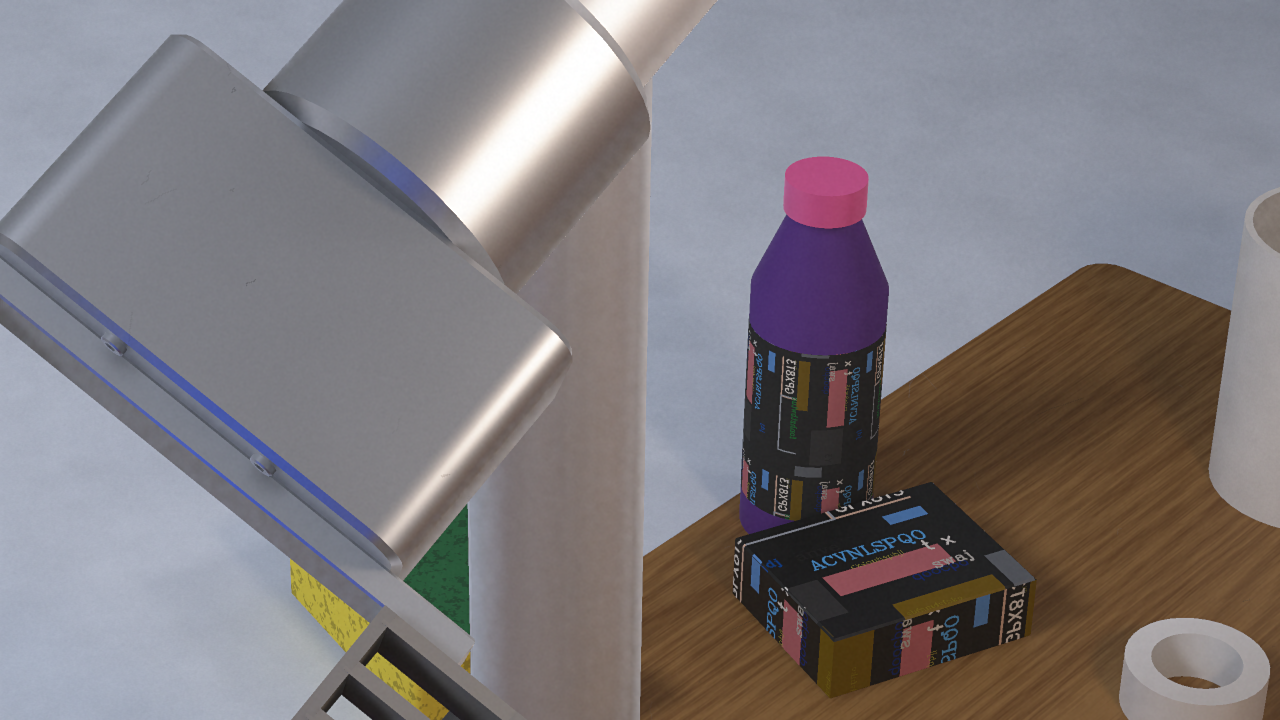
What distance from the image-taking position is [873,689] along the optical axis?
1.103m

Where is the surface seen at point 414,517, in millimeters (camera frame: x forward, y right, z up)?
(547, -40, -28)

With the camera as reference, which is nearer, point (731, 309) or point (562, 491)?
point (562, 491)

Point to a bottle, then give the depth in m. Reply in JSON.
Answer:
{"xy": [814, 353], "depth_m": 1.126}

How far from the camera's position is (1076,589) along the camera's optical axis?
1.157m

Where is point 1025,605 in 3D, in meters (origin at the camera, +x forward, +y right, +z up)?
(1.122, 0.139, -0.088)

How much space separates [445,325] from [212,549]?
63.0 centimetres

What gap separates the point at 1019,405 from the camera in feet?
4.151

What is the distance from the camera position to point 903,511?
115.2 cm

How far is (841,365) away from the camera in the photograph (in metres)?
1.129

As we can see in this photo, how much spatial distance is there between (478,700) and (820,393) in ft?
1.959

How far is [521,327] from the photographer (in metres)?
0.556

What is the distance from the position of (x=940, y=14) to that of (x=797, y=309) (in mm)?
497

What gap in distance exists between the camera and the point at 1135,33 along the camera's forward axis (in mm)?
1568

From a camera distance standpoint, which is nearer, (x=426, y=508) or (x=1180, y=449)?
(x=426, y=508)

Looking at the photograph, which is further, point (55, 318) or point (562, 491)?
point (562, 491)

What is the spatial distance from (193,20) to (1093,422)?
0.539 m

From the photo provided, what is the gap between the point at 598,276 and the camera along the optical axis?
77.1 centimetres
